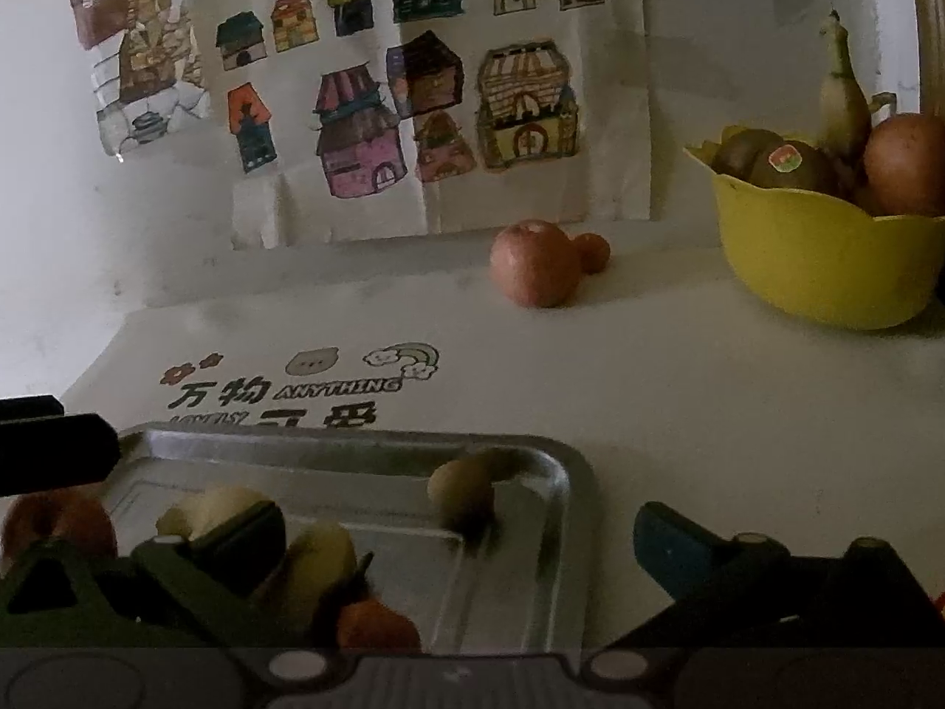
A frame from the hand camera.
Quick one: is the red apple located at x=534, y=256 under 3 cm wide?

nope

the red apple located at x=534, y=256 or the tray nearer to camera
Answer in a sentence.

From the camera's viewpoint, the closer of the red apple located at x=534, y=256 and the tray is the tray.

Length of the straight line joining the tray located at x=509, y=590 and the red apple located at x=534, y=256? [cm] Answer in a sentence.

Taking depth into account, the tray located at x=509, y=590 and the red apple located at x=534, y=256 are 23.4 cm apart.

